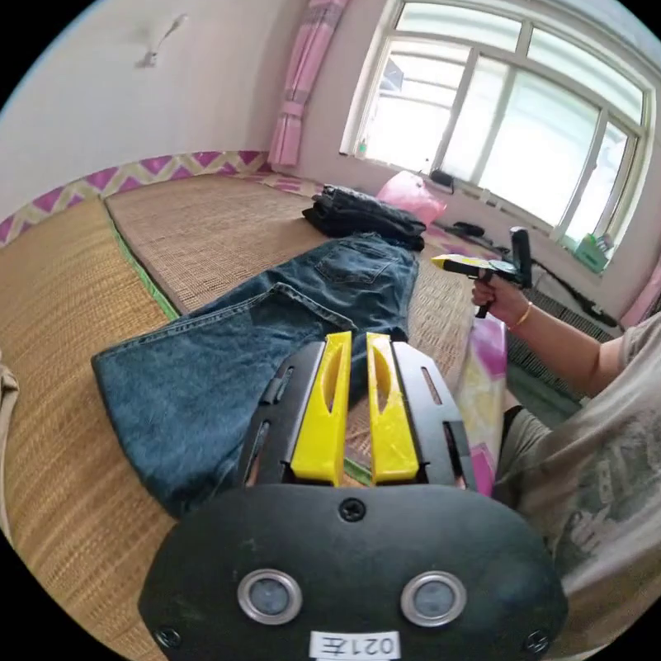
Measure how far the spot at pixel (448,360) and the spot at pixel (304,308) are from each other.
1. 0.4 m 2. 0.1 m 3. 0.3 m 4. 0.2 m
1
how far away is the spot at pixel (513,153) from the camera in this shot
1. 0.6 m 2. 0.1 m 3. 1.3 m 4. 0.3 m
3
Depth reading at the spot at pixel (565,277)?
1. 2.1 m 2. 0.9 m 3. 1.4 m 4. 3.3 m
3
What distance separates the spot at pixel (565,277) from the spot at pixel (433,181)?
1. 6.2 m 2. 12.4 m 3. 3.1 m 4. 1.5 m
4
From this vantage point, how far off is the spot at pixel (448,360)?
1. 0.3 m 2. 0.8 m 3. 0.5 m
3
